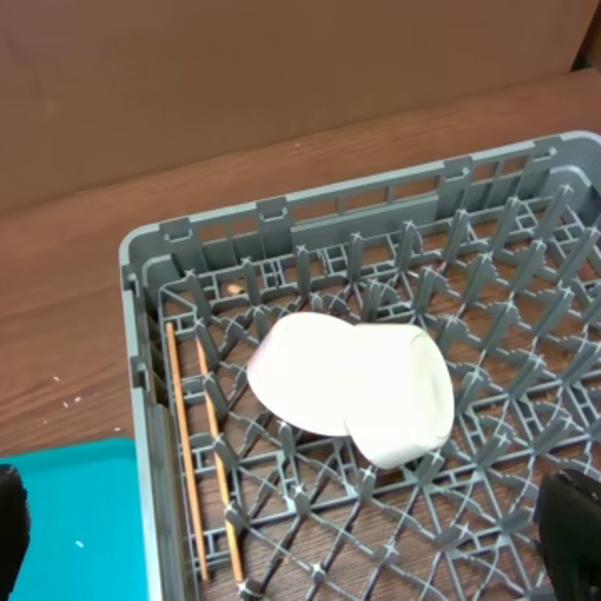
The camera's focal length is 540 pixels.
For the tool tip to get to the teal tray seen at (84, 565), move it 17.1 centimetres to the left, 32.8 centimetres down and 25.1 centimetres forward.
